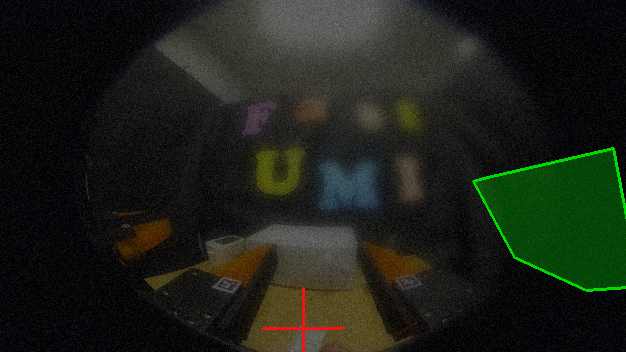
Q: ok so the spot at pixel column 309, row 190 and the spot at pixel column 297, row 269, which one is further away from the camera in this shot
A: the spot at pixel column 309, row 190
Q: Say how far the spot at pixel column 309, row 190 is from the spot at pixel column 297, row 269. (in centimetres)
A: about 51.0 cm
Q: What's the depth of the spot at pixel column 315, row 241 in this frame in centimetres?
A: about 52.2 cm
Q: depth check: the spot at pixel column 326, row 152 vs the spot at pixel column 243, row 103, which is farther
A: the spot at pixel column 243, row 103
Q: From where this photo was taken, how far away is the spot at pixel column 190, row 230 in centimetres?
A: about 90.8 cm
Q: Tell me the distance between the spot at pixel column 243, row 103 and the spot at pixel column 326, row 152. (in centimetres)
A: about 93.3 cm
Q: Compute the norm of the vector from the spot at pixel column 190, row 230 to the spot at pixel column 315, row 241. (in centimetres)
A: about 110.3 cm
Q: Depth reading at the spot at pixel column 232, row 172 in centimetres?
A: about 98.1 cm
